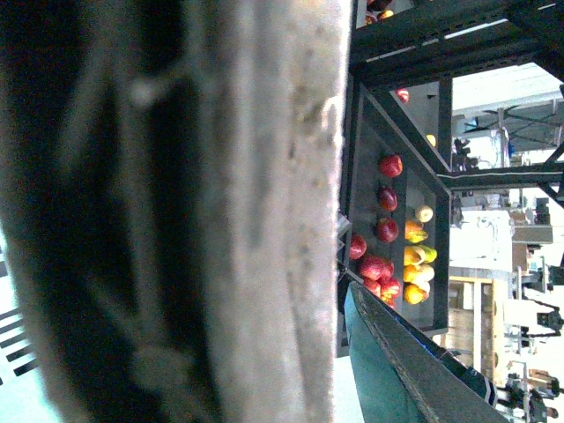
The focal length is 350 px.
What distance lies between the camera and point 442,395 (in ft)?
0.21

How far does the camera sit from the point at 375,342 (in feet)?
0.23

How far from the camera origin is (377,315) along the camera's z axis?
7.1 cm

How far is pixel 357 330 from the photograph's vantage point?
0.08 m

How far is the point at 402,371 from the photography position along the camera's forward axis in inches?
2.78

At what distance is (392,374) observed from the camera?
0.07 m

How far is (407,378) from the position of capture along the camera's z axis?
0.228 feet
